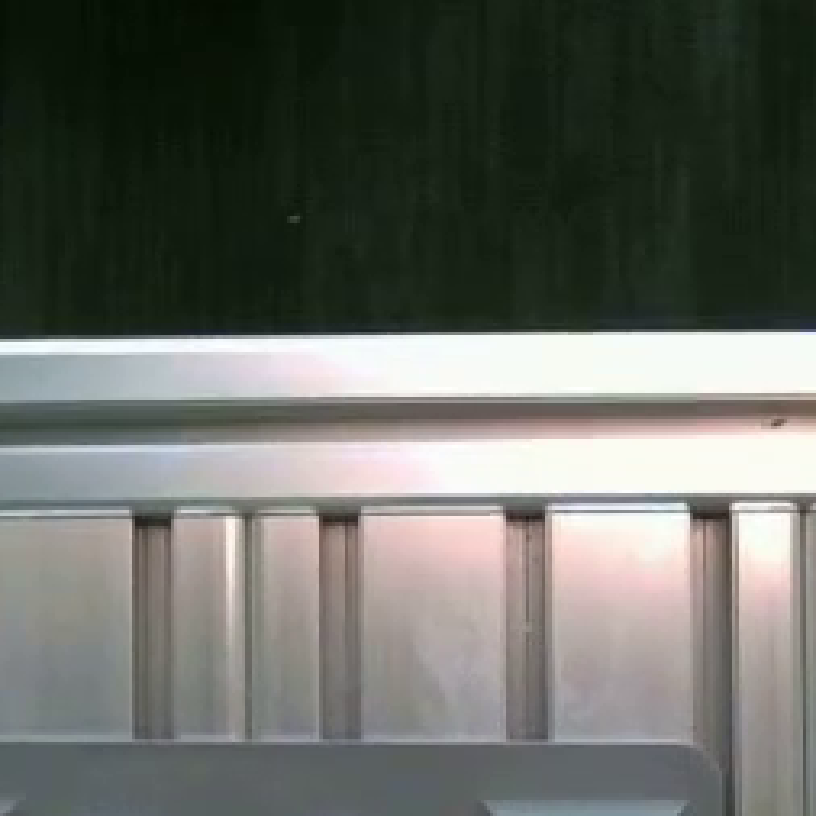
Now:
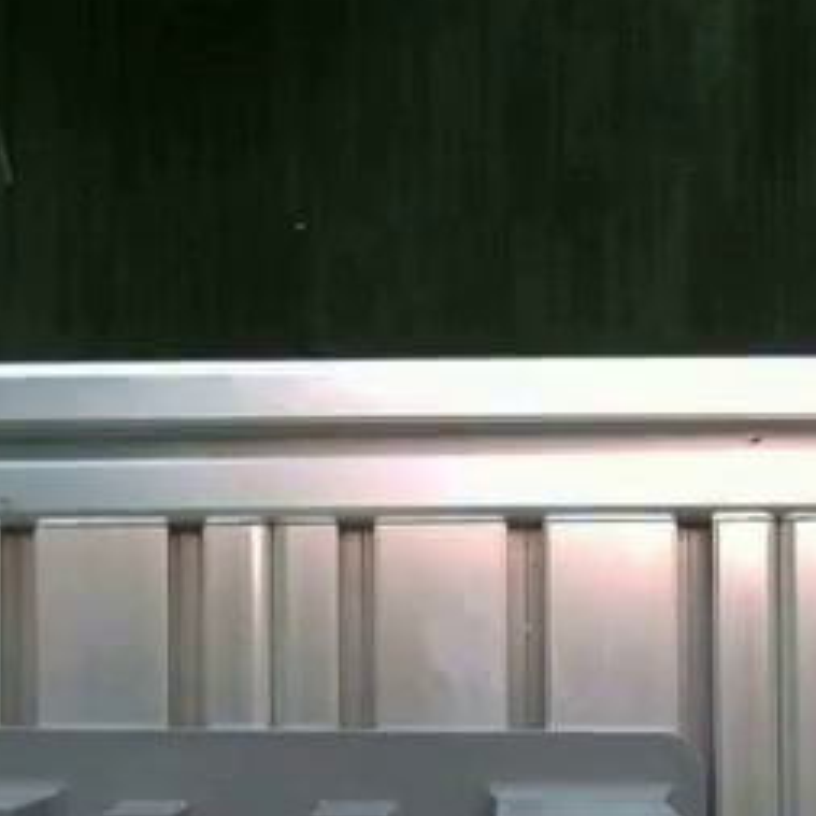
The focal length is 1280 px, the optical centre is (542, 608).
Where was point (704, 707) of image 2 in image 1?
[722, 715]
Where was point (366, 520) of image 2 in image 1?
[350, 512]
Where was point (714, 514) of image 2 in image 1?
[732, 504]
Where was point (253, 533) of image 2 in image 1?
[227, 526]
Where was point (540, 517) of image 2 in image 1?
[541, 507]
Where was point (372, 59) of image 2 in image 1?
[367, 48]
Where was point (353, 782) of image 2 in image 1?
[336, 799]
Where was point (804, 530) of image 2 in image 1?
out of view
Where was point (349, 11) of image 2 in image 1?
out of view
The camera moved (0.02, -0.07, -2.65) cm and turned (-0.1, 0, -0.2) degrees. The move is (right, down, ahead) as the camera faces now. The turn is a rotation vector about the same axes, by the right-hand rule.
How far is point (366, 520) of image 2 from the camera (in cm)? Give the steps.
Match in image 1: (350, 512)
Lens distortion: small
Corrected for the turn = (350, 512) rotated by (0.1, 0, 0.2) degrees = (350, 509)
Disparity in x = 350 - 366 = -16 px
Pixels from centre = 350 - 542 = -192 px
Depth = (focal length * move right - pixels from centre * move ahead) / disparity = (1280 * 0.02 - (-192) * (-2.65)) / (-16) = (25.6 - 508.8) / (-16) = -483.2 / (-16) = 30.2 cm
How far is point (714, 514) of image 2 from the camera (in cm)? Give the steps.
Match in image 1: (732, 504)
Lens distortion: small
Corrected for the turn = (732, 504) rotated by (0.1, 0, 0.2) degrees = (732, 502)
Disparity in x = 732 - 714 = 18 px
Pixels from centre = 732 - 542 = 190 px
Depth = (focal length * move right - pixels from centre * move ahead) / disparity = (1280 * 0.02 - 190 * (-2.65)) / 18 = (25.6 - (-503.5)) / 18 = 529.1 / 18 = 29.4 cm
